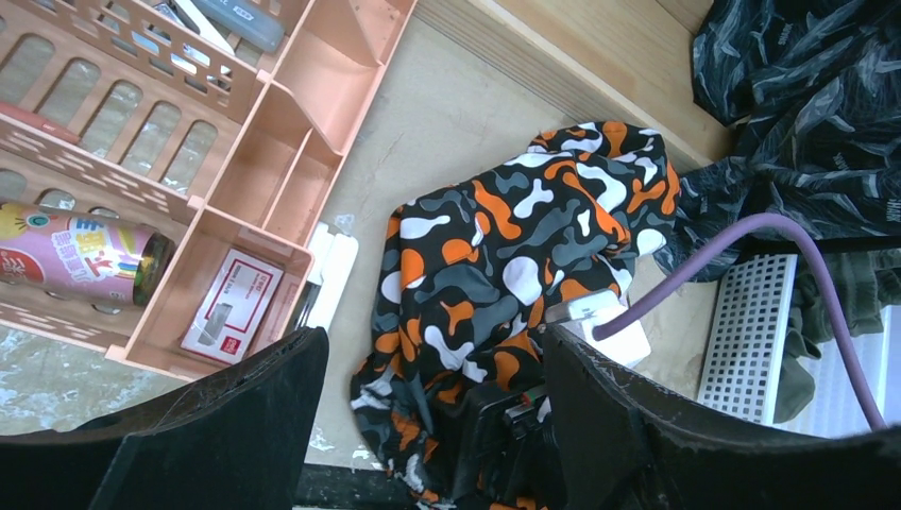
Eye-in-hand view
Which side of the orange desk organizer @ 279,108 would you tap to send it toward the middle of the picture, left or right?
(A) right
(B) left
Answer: B
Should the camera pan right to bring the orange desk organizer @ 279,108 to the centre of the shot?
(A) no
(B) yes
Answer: A
